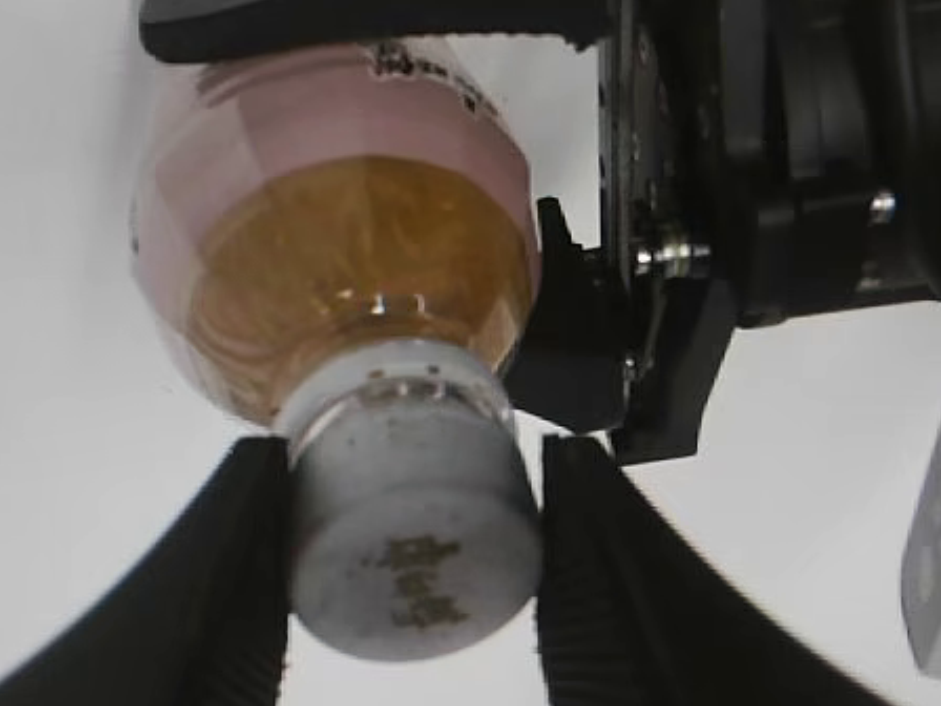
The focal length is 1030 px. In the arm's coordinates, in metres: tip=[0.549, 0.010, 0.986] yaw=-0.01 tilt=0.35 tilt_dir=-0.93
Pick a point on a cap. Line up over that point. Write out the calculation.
Cap: pixel (414, 545)
Spot straight below the gripper: (419, 522)
Offset right in the image ≈ -0.003 m
Offset up in the image ≈ 0.011 m (as if seen from straight overhead; perspective puts the point's pixel below the landing spot)
Image right, in the arm's axes = (cos(yaw), sin(yaw)) = (cos(-0.01), sin(-0.01)) = (1.000, -0.010)
Image up, in the arm's axes = (-sin(yaw), cos(yaw)) = (0.010, 1.000)
Move = offset right · image right + offset up · image up = -0.003 · (1.000, -0.010) + 0.011 · (0.010, 1.000) = (-0.003, 0.011) m
Goal = tip + move = (0.549, 0.010) + (-0.003, 0.011) = (0.546, 0.021) m
Length of the move = √((-0.003)² + 0.011²) = 0.011 m
Lined up to begin with (within 0.02 m)? 0.011 < 0.02, so yes
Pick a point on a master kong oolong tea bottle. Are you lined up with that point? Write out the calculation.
Master kong oolong tea bottle: pixel (330, 272)
Spot straight below the gripper: (419, 522)
Offset right in the image ≈ -0.005 m
Offset up in the image ≈ 0.016 m
Image right, in the arm's axes = (cos(yaw), sin(yaw)) = (cos(-0.01), sin(-0.01)) = (1.000, -0.010)
Image up, in the arm's axes = (-sin(yaw), cos(yaw)) = (0.010, 1.000)
Move = offset right · image right + offset up · image up = -0.005 · (1.000, -0.010) + 0.016 · (0.010, 1.000) = (-0.005, 0.016) m
Goal = tip + move = (0.549, 0.010) + (-0.005, 0.016) = (0.544, 0.026) m
Length of the move = √((-0.005)² + 0.016²) = 0.017 m
Lined up (within 0.02 m)? 0.017 < 0.02, so yes
